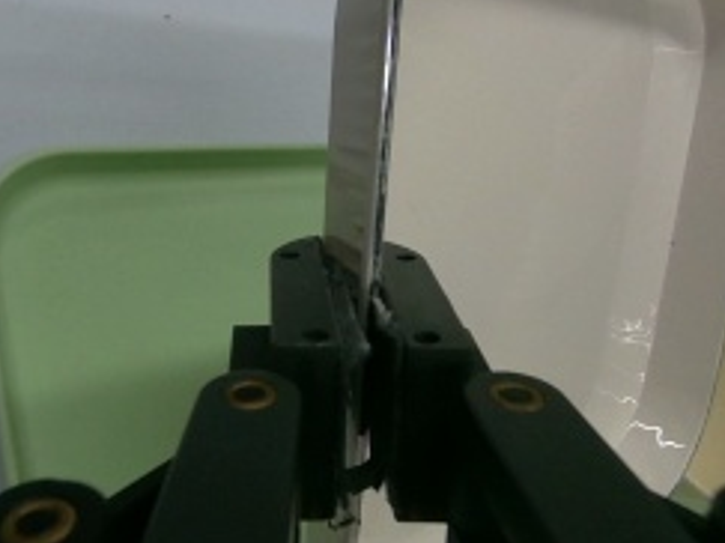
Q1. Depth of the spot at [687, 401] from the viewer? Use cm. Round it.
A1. 20

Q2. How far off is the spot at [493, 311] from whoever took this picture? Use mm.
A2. 177

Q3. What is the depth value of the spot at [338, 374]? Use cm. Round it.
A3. 8

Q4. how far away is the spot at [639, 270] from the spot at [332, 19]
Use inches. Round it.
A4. 8

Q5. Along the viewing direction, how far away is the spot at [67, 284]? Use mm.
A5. 196

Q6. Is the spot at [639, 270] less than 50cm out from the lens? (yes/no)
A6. Yes.

